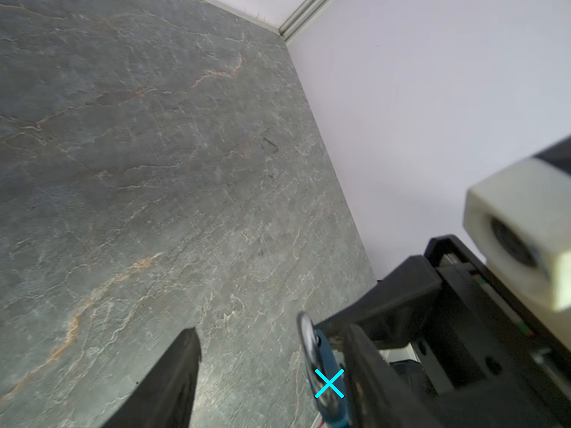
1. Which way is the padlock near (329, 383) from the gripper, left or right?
right
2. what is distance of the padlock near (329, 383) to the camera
approximately 11.7 cm
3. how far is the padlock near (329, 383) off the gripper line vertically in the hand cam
3.6 cm down
